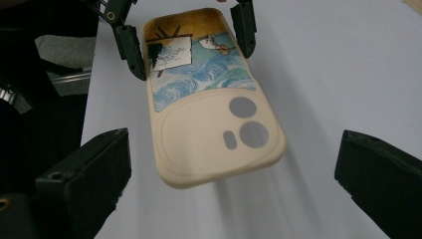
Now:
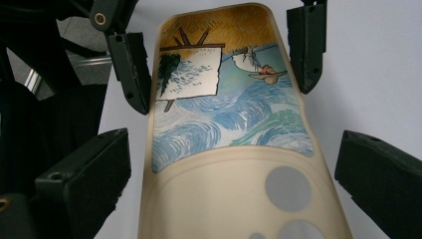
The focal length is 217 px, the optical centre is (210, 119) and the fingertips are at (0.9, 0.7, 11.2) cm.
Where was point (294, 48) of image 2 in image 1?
[237, 31]
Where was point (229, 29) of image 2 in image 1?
[194, 25]
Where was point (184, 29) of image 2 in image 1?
[161, 27]
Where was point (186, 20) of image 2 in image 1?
[162, 21]
